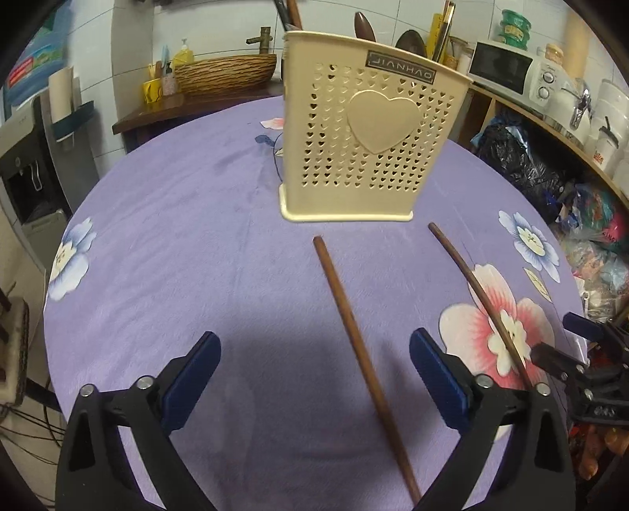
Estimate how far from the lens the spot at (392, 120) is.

About 144 millimeters from the camera.

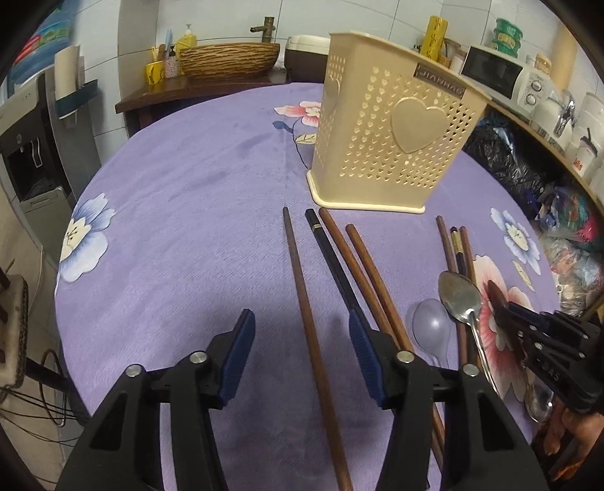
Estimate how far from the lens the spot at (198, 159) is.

About 233 millimeters from the camera.

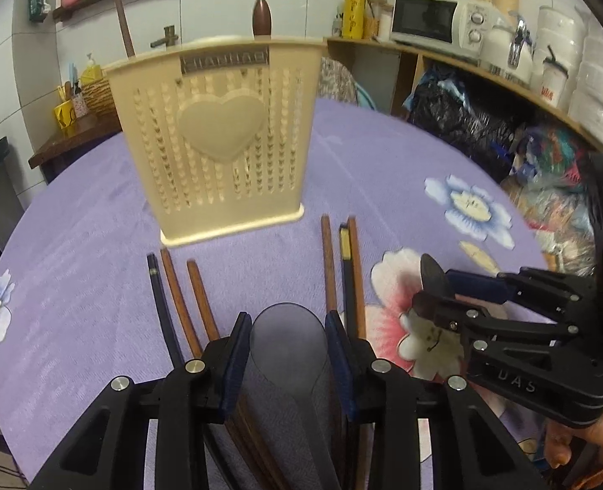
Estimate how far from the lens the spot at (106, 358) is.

About 125 millimeters from the camera.

